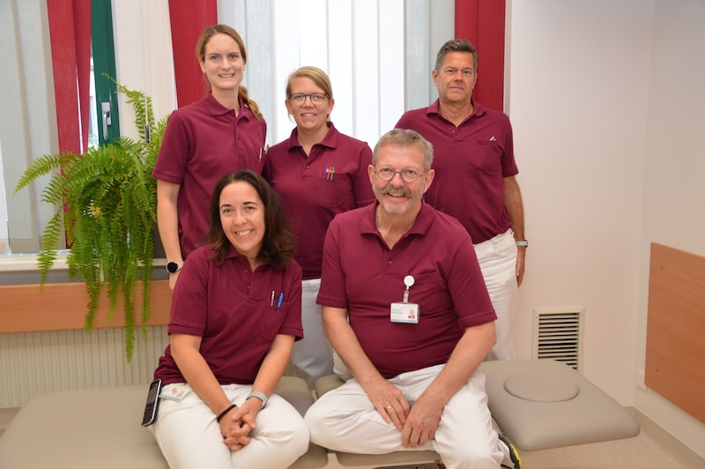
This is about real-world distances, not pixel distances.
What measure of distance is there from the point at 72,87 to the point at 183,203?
3.16ft

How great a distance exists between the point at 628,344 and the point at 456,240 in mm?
1761

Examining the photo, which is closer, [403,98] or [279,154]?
[279,154]

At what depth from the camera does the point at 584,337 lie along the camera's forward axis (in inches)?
128

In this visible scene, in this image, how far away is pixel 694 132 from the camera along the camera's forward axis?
2.70 m

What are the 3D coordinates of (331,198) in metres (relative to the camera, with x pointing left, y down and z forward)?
(0.08, -0.14, 2.43)

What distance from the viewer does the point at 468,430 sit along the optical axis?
1811mm

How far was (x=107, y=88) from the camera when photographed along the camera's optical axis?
2896 mm

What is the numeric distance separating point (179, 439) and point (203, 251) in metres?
0.60

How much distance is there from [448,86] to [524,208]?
0.84m

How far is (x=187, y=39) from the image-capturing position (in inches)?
112

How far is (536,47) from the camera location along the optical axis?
9.87ft

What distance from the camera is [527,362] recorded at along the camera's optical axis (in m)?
2.36

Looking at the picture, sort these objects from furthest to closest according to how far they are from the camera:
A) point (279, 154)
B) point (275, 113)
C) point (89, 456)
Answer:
point (275, 113)
point (279, 154)
point (89, 456)

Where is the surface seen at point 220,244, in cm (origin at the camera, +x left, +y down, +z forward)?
(44, 3, 202)

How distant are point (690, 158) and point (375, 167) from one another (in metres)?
1.61

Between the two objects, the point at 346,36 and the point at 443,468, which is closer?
the point at 443,468

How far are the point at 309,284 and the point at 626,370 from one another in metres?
1.90

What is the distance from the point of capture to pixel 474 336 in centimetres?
198

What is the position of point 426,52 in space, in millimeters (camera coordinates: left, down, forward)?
(-381, -943, 3131)

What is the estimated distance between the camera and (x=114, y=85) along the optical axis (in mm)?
2908

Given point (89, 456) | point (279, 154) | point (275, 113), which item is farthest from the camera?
point (275, 113)

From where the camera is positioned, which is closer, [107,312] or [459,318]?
[459,318]
